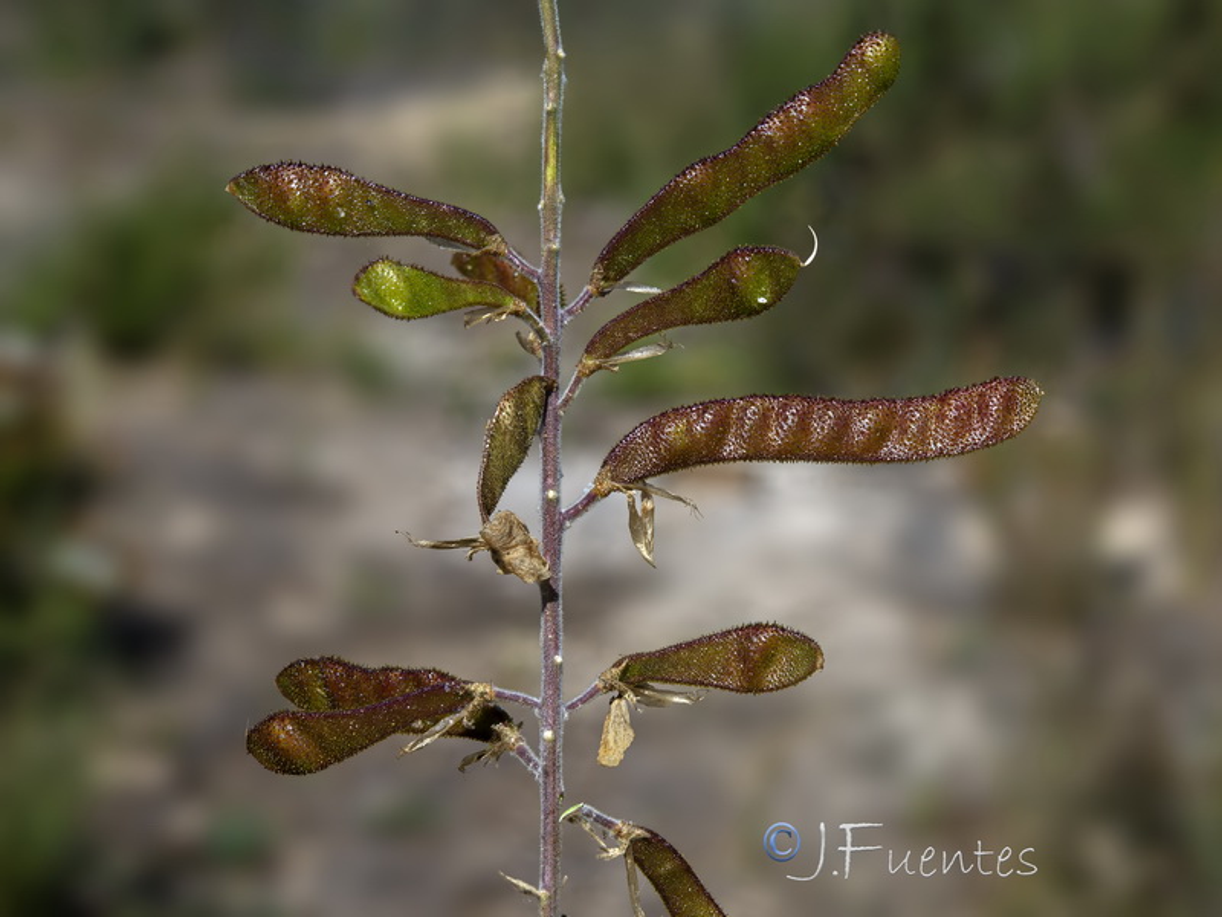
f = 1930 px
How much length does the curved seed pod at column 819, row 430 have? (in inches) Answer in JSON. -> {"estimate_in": 1.4}
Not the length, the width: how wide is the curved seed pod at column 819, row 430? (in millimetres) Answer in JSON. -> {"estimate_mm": 5}
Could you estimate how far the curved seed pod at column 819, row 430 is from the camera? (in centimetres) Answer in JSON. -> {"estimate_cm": 16.1}
